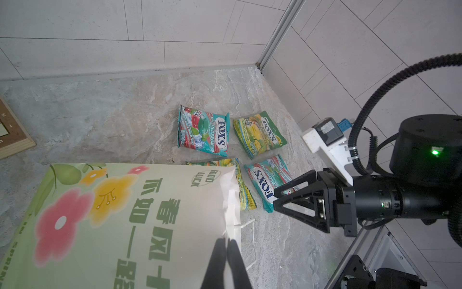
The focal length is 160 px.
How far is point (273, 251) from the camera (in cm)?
39.4
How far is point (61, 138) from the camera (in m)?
0.330
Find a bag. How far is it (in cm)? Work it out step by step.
Position in the image: (202, 128)
Endpoints: (178, 127), (228, 135)
Span in the image = sqrt((228 - 178)**2 + (135 - 127)**2) = 51 px
Real span ~ 14.7 cm
Depth = focal length * real span / span in the image = 160 * 14.7 / 51 = 46.1 cm
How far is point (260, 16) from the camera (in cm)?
57.7
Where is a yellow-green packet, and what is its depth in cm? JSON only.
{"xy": [247, 202], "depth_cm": 41.5}
